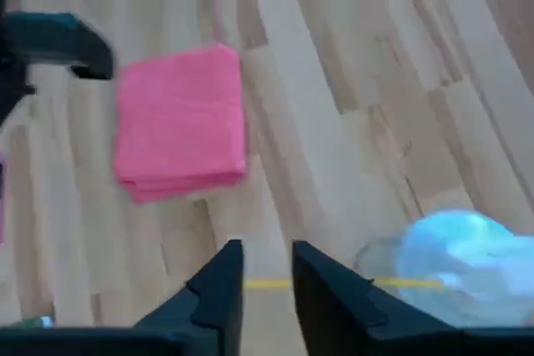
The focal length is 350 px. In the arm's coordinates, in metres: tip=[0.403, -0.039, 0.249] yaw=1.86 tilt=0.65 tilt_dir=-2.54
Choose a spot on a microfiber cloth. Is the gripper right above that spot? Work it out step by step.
Microfiber cloth: at (179, 121)
Going straight down, the gripper lands at: (307, 282)
Gap right in the image ≈ -0.127 m
Gap up in the image ≈ 0.175 m
Image right, in the arm's axes = (cos(yaw), sin(yaw)) = (cos(1.86), sin(1.86)) = (-0.285, 0.958)
Image up, in the arm's axes = (-sin(yaw), cos(yaw)) = (-0.958, -0.285)
Move = gap right × image right + gap up × image up = -0.127 × (-0.285, 0.958) + 0.175 × (-0.958, -0.285) = (-0.131, -0.172) m
Goal = tip + move = (0.403, -0.039) + (-0.131, -0.172) = (0.272, -0.211) m
Distance to move = √((-0.131)² + (-0.172)²) = 0.216 m
Lined up (within 0.02 m)? 0.216 ≥ 0.02, so no
